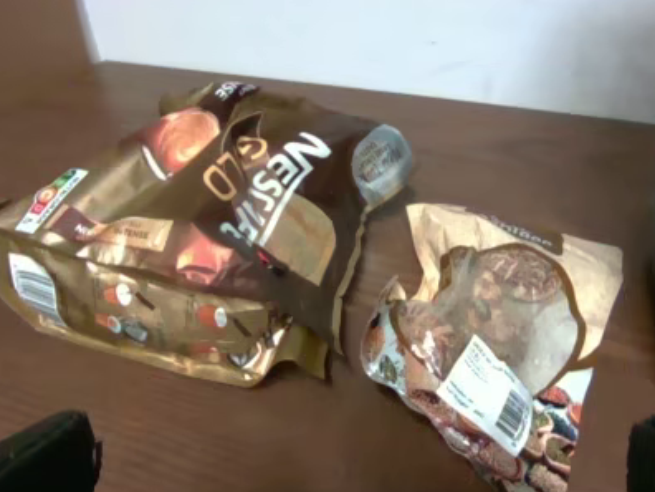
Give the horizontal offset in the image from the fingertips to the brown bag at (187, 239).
The off-center distance of the brown bag at (187, 239) from the gripper centerline is 3.5 inches left.

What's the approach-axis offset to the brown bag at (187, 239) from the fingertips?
The forward distance from the fingertips along the gripper's pointing direction to the brown bag at (187, 239) is 7.1 inches.

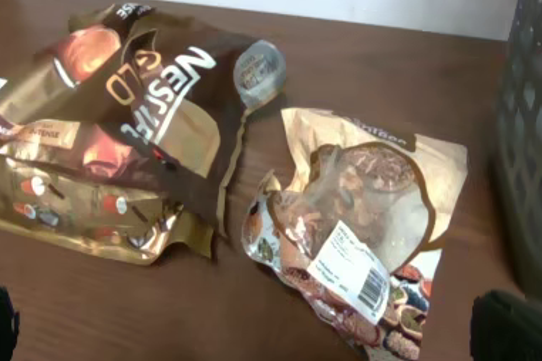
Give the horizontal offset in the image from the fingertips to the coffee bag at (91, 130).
The off-center distance of the coffee bag at (91, 130) from the gripper centerline is 3.6 inches left.

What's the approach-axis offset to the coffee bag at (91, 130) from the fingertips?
The forward distance from the fingertips along the gripper's pointing direction to the coffee bag at (91, 130) is 7.2 inches.

